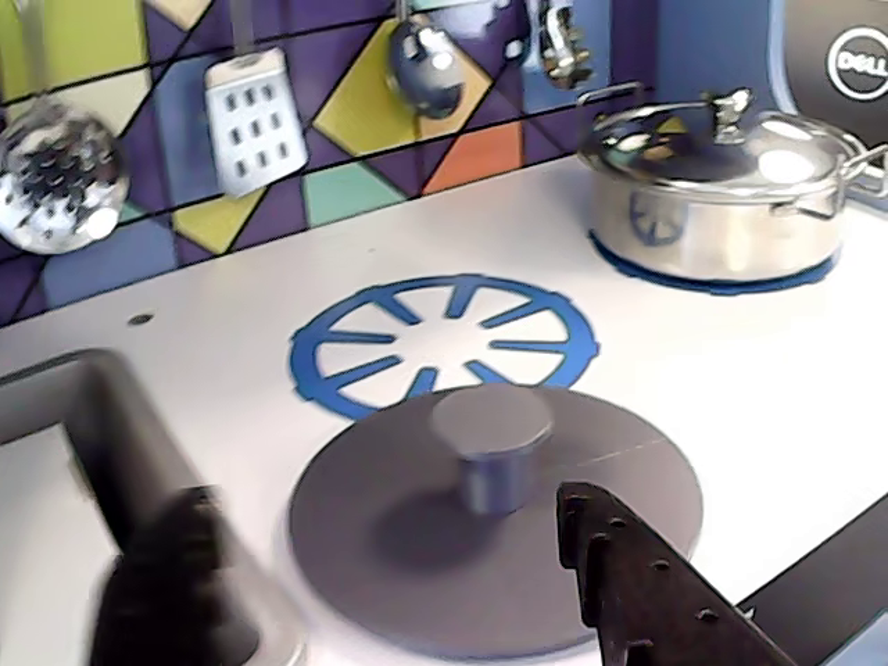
Q: Rebuilding this photo as paper cutout layers, should the lid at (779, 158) be placed in front of the round knob?
A: no
Q: From the camera's viewpoint, would 'go right of the lid' be a good hint for finding the round knob?
A: no
Q: Reading the picture as a north-up map, is the round knob further north than the lid?
A: no
Q: Does moving the lid a short way to the right in the image take it farther from the round knob?
A: yes
Q: To get the lid sharp after focusing on the round knob, would the focus have to move closer in?
A: no
